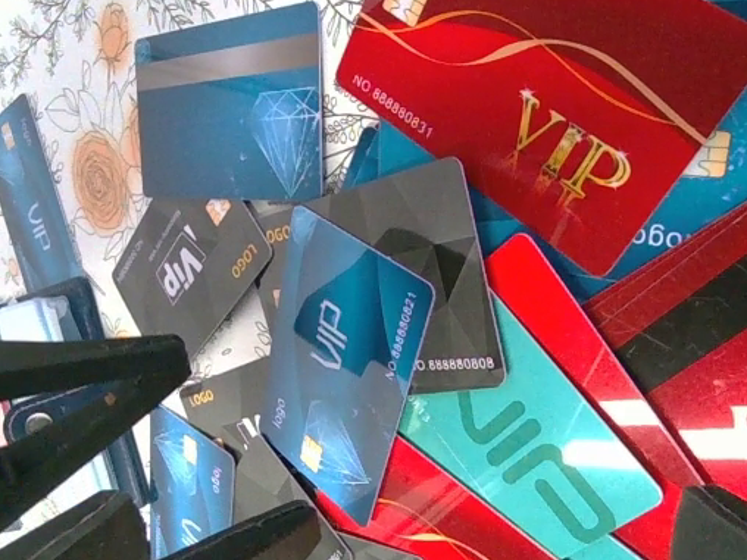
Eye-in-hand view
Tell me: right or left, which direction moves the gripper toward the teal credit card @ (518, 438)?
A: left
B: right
B
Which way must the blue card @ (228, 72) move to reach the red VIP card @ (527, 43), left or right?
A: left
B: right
B
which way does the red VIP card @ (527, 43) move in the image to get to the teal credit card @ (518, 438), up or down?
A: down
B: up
A
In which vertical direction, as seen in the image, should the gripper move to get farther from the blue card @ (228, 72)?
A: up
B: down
B
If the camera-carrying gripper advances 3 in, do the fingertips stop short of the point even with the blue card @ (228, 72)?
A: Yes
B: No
A
